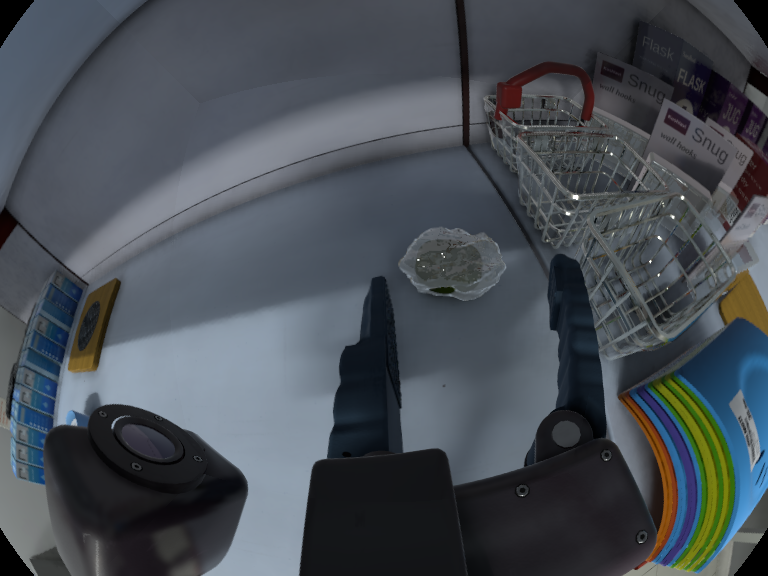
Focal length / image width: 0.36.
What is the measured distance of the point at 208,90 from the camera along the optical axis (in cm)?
21.1

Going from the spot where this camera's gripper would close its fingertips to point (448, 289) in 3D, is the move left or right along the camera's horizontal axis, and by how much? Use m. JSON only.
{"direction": "right", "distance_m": 0.046}

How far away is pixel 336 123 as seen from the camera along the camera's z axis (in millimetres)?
292

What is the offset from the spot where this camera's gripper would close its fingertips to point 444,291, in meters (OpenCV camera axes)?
(0.043, -0.003, 0.009)

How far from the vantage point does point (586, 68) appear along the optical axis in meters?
0.219

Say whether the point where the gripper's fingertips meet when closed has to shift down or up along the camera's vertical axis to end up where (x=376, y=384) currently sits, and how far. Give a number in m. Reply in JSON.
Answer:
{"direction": "down", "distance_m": 0.034}

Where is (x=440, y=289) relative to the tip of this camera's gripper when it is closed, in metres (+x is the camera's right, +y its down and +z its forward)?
(0.040, -0.004, 0.008)

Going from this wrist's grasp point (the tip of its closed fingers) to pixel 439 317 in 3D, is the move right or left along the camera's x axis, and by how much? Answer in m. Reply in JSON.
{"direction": "right", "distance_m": 0.040}

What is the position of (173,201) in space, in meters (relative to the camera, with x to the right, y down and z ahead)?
(-0.330, -0.135, 0.323)

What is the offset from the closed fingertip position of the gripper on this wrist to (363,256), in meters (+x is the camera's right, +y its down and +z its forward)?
(-0.025, -0.036, 0.060)

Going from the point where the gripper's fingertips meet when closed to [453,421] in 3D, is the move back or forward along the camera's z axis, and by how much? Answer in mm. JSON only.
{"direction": "back", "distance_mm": 29}

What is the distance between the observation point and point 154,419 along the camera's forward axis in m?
0.062

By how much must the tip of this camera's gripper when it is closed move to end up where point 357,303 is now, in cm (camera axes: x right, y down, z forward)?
(-2.8, 0.8, 3.4)

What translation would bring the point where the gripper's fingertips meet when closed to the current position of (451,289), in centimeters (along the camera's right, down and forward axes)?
(4.8, -0.4, 0.5)

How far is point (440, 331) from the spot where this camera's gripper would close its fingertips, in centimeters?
5.0

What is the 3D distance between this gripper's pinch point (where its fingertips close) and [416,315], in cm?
3.3

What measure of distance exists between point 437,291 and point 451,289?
1.2cm

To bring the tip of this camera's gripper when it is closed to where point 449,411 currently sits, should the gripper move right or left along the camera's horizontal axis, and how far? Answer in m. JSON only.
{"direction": "right", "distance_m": 0.042}
